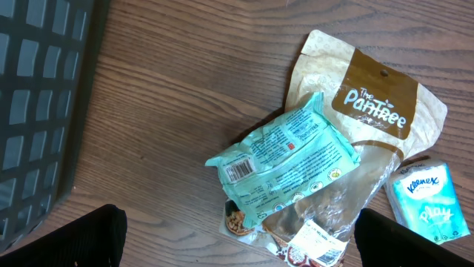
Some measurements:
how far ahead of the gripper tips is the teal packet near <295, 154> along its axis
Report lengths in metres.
That'd be 0.114m.
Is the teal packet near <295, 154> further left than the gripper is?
no
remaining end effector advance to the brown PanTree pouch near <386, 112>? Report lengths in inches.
Approximately 4.8in.
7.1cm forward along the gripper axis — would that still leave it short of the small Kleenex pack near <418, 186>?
yes
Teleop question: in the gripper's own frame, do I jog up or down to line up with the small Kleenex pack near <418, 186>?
Go down.
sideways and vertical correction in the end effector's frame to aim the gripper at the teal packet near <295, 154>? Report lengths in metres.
Shift 0.051m to the right and 0.038m down.
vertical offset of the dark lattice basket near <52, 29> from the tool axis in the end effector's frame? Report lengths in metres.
Go 0.064m up.
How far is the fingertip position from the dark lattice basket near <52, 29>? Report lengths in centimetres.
It's 20.3cm.
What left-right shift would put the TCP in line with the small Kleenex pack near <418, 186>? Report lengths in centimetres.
Just about 16.9cm to the right.
